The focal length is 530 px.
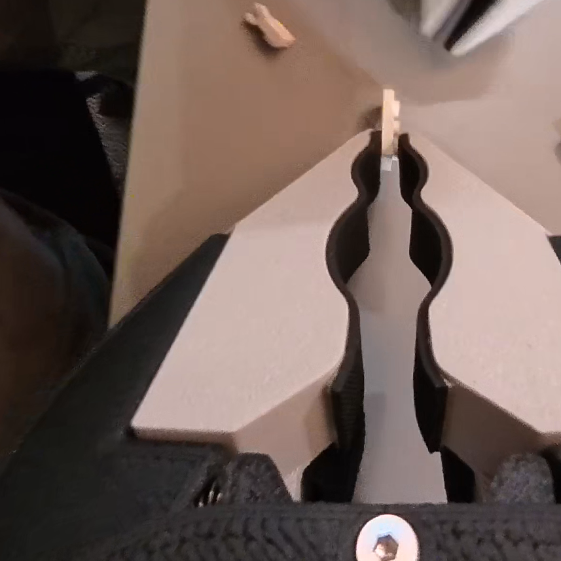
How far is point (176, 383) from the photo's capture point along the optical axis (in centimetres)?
7.8

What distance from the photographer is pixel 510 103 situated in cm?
16.2

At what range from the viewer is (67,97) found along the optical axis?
14.80 inches

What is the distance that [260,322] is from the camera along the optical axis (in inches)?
3.31

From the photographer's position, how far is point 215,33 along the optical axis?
0.147 metres

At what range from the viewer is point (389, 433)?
152 mm

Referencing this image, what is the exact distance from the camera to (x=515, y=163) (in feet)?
0.529

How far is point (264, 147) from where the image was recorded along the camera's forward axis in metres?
0.149

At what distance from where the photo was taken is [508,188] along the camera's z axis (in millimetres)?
160
